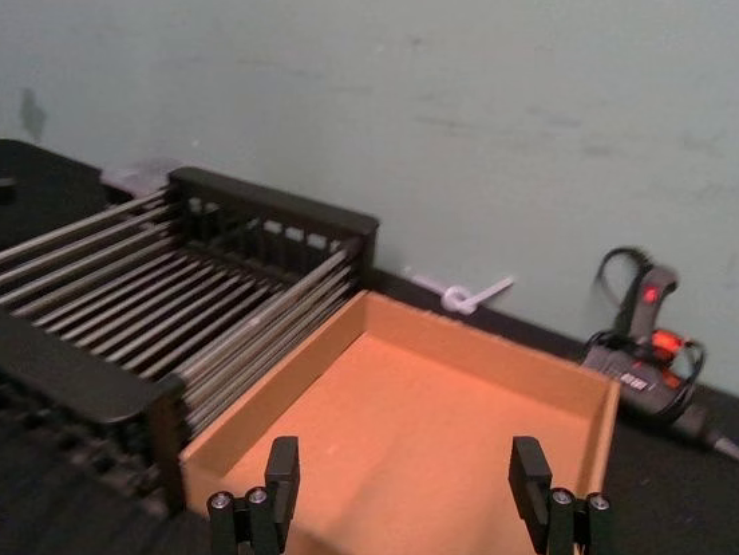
Comparing the spot at 98,480 with the cardboard floor @ 413,422, the object at greater depth is the cardboard floor @ 413,422.
The spot at 174,294 lies at roughly 46 centimetres from the camera.
In camera coordinates, the spot at 640,260 has a depth of 39 centimetres.
The spot at 269,322 has a depth from the camera of 34 centimetres.
The spot at 423,197 sits 48 centimetres from the camera.
